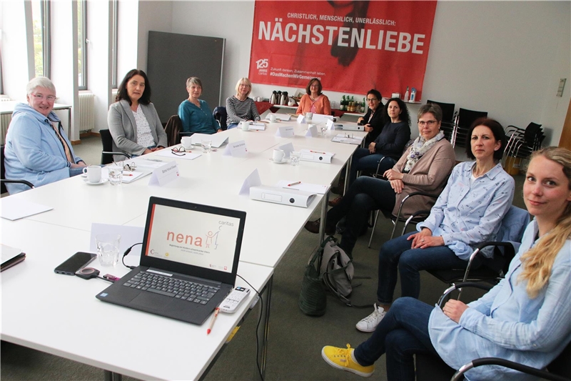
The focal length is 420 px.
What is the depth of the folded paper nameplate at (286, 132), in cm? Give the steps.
Edges: (276, 132), (294, 132)
Real span ≈ 18.8 cm
Span in pixels = 294 - 276 = 18 px
Depth = focal length × real span / span in pixels = 420 × 18.8 / 18 = 438.7 cm
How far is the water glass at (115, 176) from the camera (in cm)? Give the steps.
Edges: (114, 164), (114, 184)
Real span ≈ 10.6 cm
Span in pixels = 184 - 164 = 20 px
Depth = focal length × real span / span in pixels = 420 × 10.6 / 20 = 222.6 cm
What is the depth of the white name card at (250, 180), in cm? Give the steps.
Edges: (258, 174), (238, 194)
Real span ≈ 15.4 cm
Span in pixels = √((258 - 238)² + (194 - 174)²) = 28 px
Depth = focal length × real span / span in pixels = 420 × 15.4 / 28 = 231.0 cm
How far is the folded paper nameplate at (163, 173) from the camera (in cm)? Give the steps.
Edges: (148, 183), (178, 170)
Real span ≈ 18.3 cm
Span in pixels = √((178 - 148)² + (183 - 170)²) = 33 px
Depth = focal length × real span / span in pixels = 420 × 18.3 / 33 = 232.9 cm
